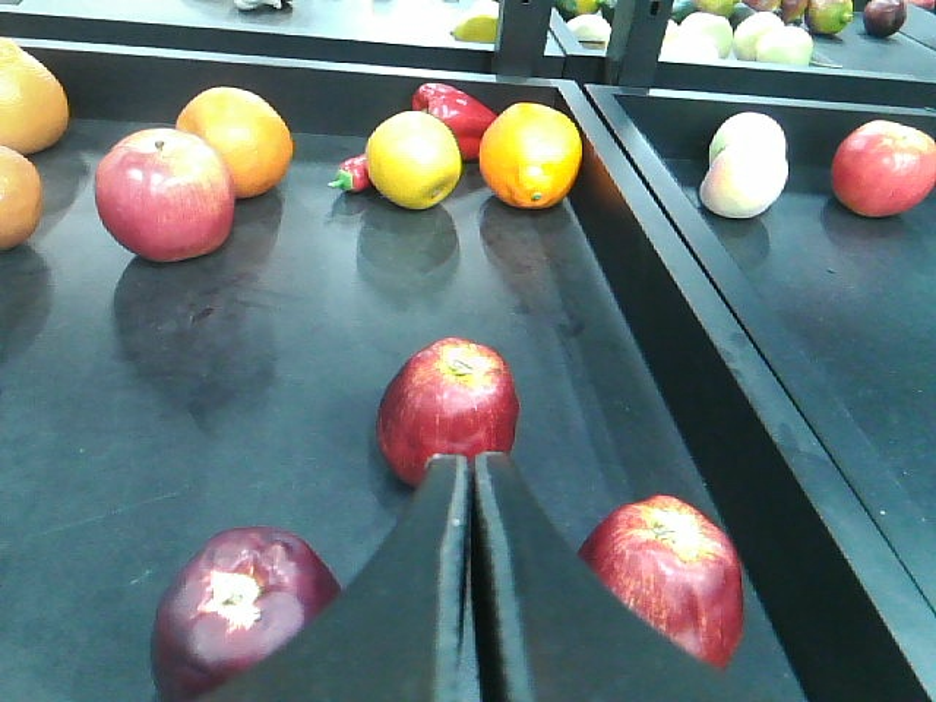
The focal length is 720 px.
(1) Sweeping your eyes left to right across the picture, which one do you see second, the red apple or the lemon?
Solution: the red apple
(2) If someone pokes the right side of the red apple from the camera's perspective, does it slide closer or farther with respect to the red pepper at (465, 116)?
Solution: closer
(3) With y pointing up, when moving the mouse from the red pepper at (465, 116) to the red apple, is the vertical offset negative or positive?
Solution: negative
